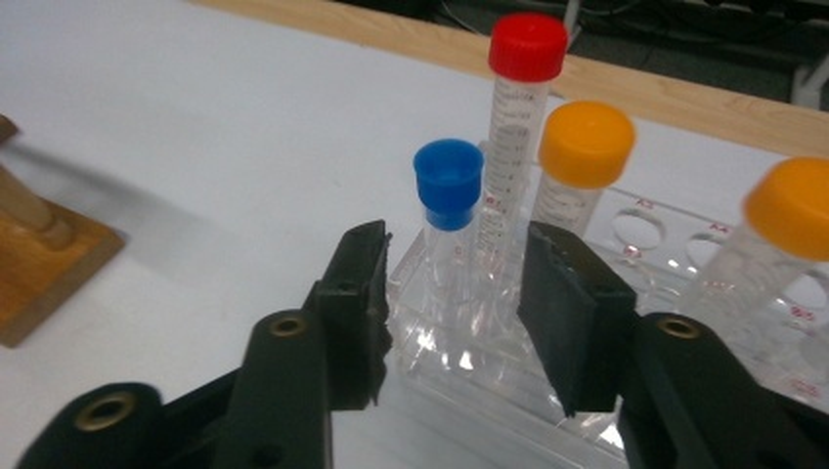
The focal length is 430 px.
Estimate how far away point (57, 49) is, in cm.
37.1
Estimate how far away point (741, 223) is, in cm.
9.7
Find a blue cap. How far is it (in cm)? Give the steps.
Position in the image: (450, 159)
Opposite edges: (448, 139), (448, 229)
Size in the image = 229 - 139 = 90 px
Real size ≈ 2.3 cm
Distance = focal length * real size / size in the image = 430 * 2.3 / 90 = 11.0 cm
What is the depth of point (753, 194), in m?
0.093
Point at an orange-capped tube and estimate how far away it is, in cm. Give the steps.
Position in the image: (589, 139)
Opposite edges: (540, 151), (617, 178)
Size in the image = sqrt((617 - 540)^2 + (178 - 151)^2) = 82 px
Real size ≈ 1.9 cm
Distance = focal length * real size / size in the image = 430 * 1.9 / 82 = 10.0 cm
